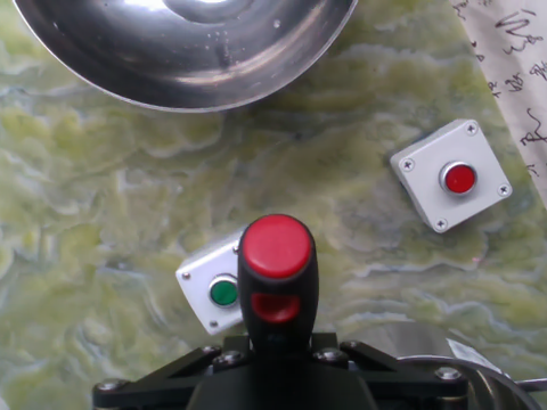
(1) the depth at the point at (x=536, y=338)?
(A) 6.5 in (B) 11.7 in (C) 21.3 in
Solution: C
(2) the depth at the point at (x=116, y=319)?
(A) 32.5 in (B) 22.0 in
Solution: B
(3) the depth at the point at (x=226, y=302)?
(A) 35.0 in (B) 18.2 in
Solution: B
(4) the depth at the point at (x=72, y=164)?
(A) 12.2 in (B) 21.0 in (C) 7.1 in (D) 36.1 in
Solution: B
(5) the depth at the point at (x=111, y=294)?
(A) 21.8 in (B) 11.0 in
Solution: A
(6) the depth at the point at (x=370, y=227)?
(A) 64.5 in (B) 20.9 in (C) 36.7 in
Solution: B
